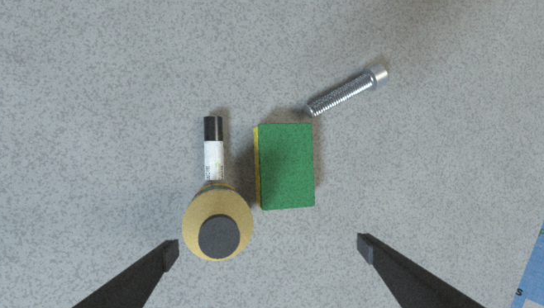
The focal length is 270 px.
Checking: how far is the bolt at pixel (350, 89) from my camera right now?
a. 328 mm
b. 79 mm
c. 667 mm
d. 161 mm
a
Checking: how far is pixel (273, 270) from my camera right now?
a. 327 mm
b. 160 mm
a
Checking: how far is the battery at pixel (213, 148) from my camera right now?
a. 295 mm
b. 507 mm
a
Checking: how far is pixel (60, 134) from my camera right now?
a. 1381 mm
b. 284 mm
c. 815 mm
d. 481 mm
b
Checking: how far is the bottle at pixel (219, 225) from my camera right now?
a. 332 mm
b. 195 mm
b
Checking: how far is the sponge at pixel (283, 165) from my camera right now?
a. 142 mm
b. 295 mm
b
